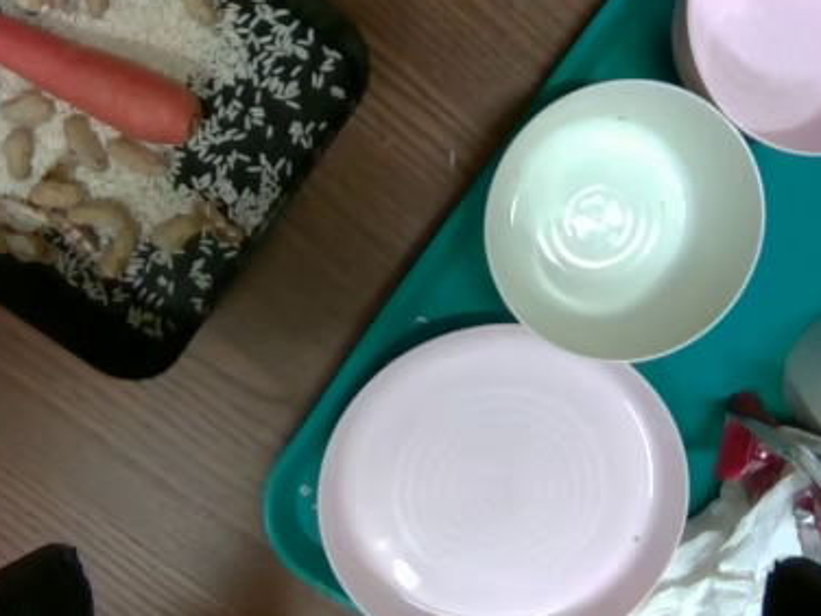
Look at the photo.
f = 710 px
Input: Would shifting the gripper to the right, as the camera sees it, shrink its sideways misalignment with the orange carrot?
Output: No
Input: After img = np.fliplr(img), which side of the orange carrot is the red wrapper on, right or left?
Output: Left
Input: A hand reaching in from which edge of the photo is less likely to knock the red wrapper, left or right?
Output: Left
